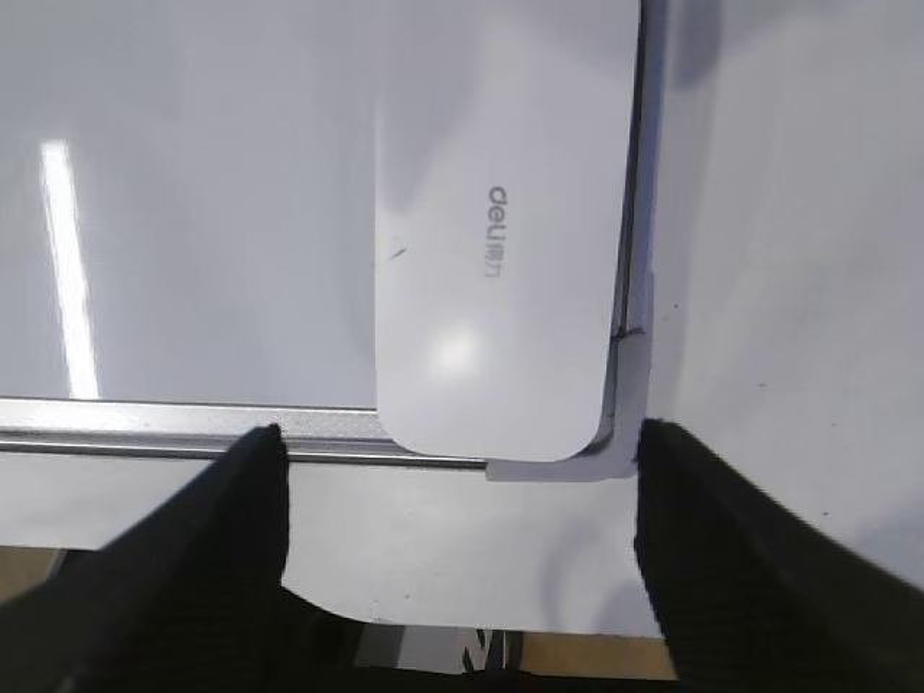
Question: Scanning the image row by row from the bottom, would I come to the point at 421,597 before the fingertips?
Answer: Yes.

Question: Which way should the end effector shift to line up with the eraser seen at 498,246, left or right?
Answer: My answer: right.

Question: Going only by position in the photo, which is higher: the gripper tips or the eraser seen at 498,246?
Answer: The eraser seen at 498,246 is higher in the photo.

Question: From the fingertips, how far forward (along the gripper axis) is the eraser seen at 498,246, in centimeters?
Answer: Around 7.0 cm forward.

